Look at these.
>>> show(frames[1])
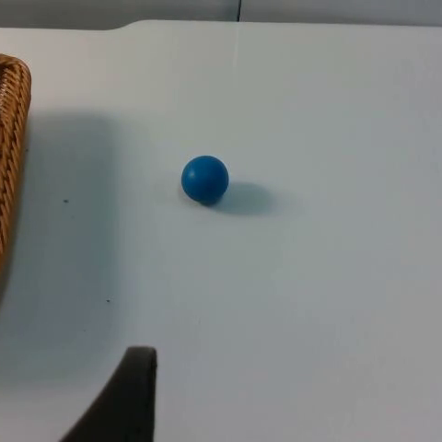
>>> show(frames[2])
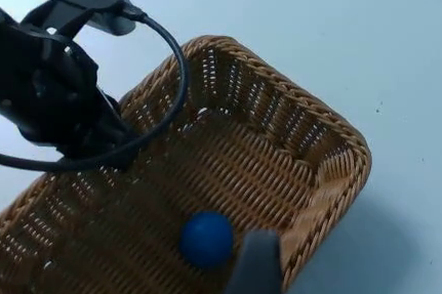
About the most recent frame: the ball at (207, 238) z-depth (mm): 489
